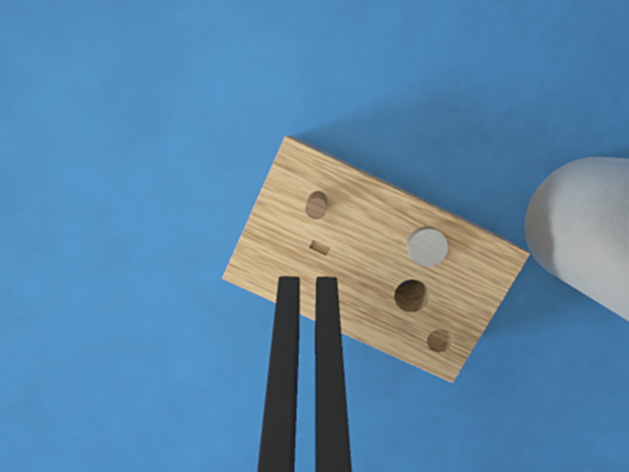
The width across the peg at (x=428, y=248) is 0.019 m.
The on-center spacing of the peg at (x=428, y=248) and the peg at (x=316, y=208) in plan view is 0.059 m.
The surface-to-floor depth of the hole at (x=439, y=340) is 0.007 m.
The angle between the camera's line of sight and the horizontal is 77 degrees.
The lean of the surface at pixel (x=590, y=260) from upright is 0 degrees.
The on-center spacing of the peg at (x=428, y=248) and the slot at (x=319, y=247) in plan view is 0.053 m.
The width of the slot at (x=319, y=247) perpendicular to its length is 0.005 m.
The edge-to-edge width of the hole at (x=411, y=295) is 0.018 m.
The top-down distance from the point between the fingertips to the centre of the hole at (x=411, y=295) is 0.057 m.
